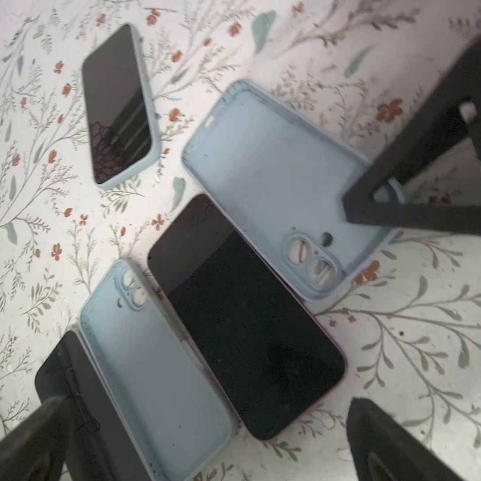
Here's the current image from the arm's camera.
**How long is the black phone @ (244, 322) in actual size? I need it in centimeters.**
15

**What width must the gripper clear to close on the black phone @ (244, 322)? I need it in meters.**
0.07

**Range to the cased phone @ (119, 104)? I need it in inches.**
11

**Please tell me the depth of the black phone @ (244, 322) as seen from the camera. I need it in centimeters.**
19

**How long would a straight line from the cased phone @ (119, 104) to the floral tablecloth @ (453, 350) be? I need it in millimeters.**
293

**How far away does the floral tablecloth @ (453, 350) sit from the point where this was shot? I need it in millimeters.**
143

